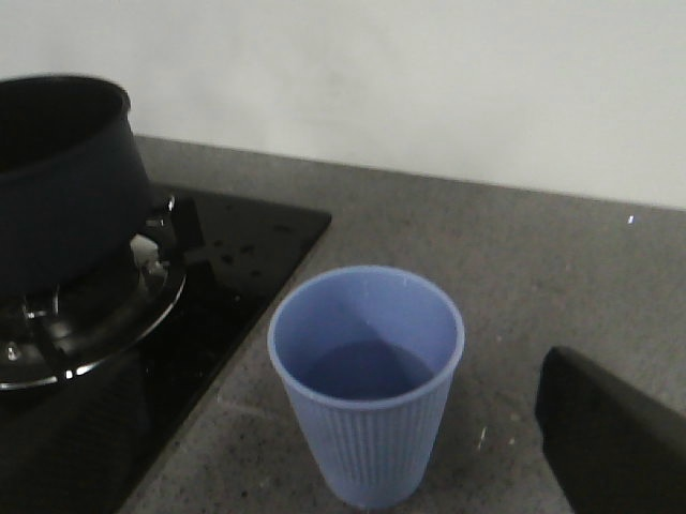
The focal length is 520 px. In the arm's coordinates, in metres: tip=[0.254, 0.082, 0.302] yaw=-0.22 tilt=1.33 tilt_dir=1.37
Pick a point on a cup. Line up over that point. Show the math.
Cup: pixel (370, 451)
Going straight down, the gripper lands: below the image
Gap right in the image ≈ 0.001 m
Gap up in the image ≈ 0.049 m
Image right, in the arm's axes = (cos(yaw), sin(yaw)) = (cos(-0.22), sin(-0.22)) = (0.976, -0.218)
Image up, in the arm's axes = (-sin(yaw), cos(yaw)) = (0.218, 0.976)
Move = gap right · image right + gap up · image up = 0.001 · (0.976, -0.218) + 0.049 · (0.218, 0.976) = (0.012, 0.048) m
New position = tip + move = (0.254, 0.082) + (0.012, 0.048) = (0.266, 0.130) m
Distance to move = √(0.012² + 0.048²) = 0.049 m
Lined up to begin with (within 0.02 m)? 0.049 ≥ 0.02, so no
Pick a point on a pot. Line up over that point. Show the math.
Pot: pixel (64, 182)
Going straight down, the gripper lands: below the image
Gap right in the image ≈ -0.155 m
Gap up in the image ≈ 0.181 m
Image right, in the arm's axes = (cos(yaw), sin(yaw)) = (cos(-0.22), sin(-0.22)) = (0.976, -0.218)
Image up, in the arm's axes = (-sin(yaw), cos(yaw)) = (0.218, 0.976)
Move = gap right · image right + gap up · image up = -0.155 · (0.976, -0.218) + 0.181 · (0.218, 0.976) = (-0.112, 0.210) m
New position = tip + move = (0.254, 0.082) + (-0.112, 0.210) = (0.142, 0.292) m
Distance to move = √((-0.112)² + 0.210²) = 0.238 m
Lined up to begin with (within 0.02 m)? 0.238 ≥ 0.02, so no
